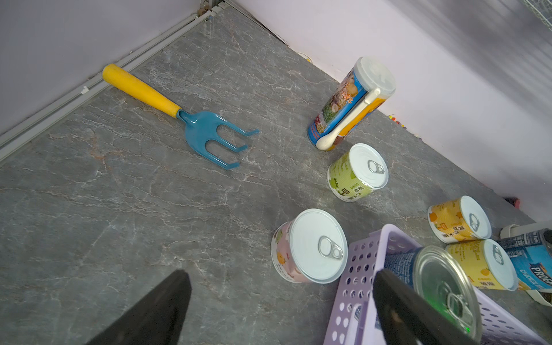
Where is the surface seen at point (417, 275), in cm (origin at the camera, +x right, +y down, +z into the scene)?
(13.7, 9.7, 19.1)

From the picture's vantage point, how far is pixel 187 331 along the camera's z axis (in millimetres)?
196

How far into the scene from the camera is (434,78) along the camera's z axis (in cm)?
44.6

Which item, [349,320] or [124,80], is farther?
[124,80]

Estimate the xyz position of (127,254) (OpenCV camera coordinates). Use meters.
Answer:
(-0.159, 0.083, 0.204)

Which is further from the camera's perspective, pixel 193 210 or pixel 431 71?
pixel 431 71

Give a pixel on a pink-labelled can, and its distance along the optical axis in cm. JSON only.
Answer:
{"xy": [310, 244], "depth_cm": 21.9}

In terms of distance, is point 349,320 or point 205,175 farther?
point 205,175

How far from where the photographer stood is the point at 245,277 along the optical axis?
235 millimetres

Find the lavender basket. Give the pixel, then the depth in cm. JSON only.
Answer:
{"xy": [358, 269], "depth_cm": 25.6}

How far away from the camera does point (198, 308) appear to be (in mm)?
207

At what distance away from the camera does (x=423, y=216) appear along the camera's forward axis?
39.9 centimetres

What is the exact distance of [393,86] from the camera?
26.5cm

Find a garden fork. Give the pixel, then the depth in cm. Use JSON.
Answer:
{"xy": [179, 113], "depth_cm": 27.9}

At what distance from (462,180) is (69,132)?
79.9cm

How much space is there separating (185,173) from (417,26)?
1.691 ft

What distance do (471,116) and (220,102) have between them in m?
0.59

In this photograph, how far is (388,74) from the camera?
27.5 centimetres

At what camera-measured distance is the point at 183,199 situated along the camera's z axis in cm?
24.6

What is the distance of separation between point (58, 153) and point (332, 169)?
36.3 centimetres
